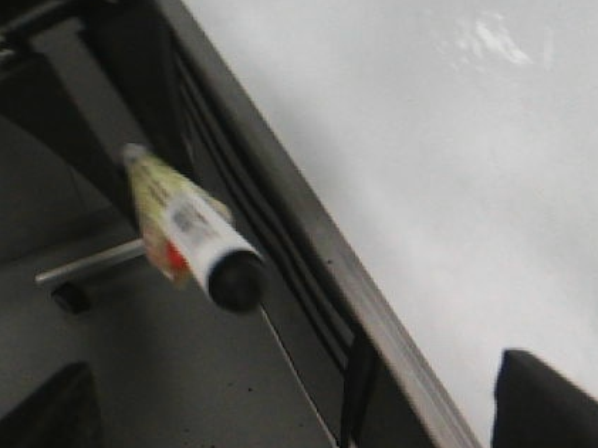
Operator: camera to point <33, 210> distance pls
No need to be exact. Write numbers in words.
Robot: One hundred thirty-four centimetres.
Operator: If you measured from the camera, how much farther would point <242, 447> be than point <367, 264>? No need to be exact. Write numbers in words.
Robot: Seventy-eight centimetres.
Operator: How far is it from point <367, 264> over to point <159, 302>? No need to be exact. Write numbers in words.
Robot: One hundred one centimetres.
